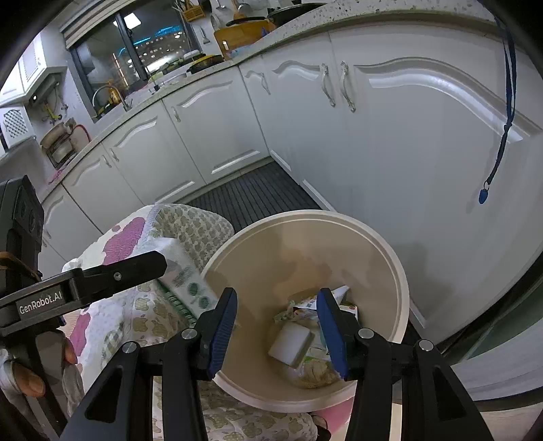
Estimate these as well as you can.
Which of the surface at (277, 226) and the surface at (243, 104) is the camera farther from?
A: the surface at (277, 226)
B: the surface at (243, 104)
B: the surface at (243, 104)
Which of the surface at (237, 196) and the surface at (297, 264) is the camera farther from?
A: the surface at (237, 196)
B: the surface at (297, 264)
A: the surface at (237, 196)
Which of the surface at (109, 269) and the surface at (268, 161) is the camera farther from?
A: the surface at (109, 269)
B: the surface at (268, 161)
B: the surface at (268, 161)
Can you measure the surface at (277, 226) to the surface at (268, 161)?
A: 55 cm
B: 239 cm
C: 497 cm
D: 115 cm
D: 115 cm
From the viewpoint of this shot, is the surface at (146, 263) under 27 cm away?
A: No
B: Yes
B: Yes
